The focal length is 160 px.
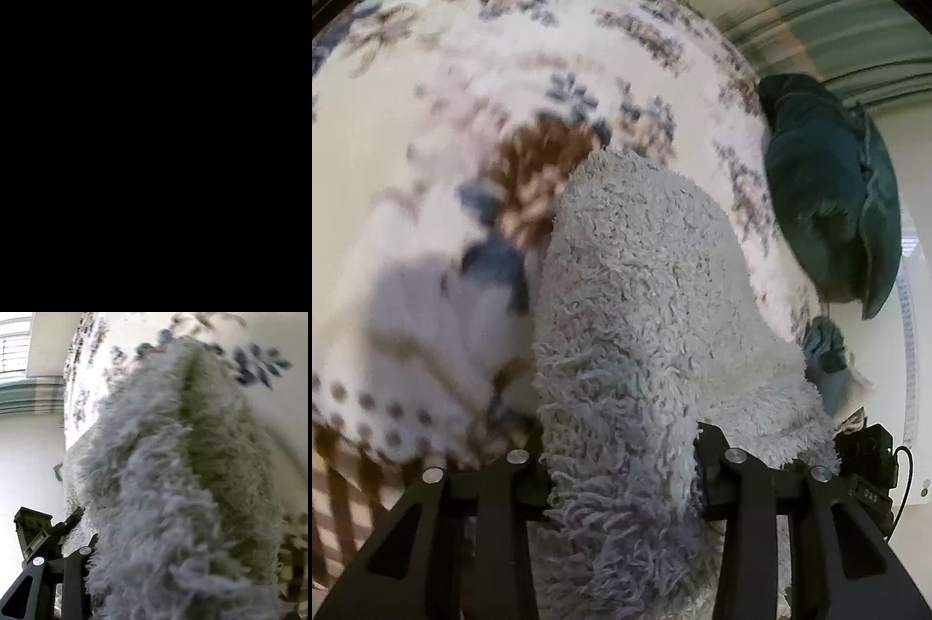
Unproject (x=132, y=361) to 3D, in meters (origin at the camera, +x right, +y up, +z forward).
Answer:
(-0.039, 0.218, 0.278)

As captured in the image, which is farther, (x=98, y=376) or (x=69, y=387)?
(x=69, y=387)

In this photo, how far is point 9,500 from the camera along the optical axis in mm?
1245

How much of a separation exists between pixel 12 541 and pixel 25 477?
78.8cm

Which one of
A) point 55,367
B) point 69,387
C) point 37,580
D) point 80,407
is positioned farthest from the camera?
point 55,367

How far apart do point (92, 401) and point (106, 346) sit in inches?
7.94

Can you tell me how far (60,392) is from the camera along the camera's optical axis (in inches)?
63.79

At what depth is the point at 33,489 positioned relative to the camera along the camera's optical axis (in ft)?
4.89

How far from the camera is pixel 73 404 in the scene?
76.8 cm

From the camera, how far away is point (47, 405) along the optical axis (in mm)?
1696

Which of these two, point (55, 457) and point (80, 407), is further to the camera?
point (55, 457)

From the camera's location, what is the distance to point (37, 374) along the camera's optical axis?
1.30 m

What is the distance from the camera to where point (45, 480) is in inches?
64.16

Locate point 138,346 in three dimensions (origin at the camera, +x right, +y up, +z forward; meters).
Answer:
(-0.027, 0.246, 0.260)

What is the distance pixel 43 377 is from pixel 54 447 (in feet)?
3.21

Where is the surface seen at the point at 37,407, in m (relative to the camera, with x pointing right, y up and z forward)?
(-1.546, 0.833, 1.649)

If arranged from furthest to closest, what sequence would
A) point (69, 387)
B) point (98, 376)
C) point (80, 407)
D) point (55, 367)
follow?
point (55, 367) > point (69, 387) > point (80, 407) > point (98, 376)

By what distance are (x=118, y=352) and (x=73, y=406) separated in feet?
1.78

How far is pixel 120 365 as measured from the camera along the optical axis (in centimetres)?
32.1

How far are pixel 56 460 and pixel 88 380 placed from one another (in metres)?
1.65

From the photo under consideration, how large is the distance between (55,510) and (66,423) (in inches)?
45.81

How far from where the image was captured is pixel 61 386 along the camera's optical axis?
1553mm

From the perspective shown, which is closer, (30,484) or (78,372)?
(78,372)
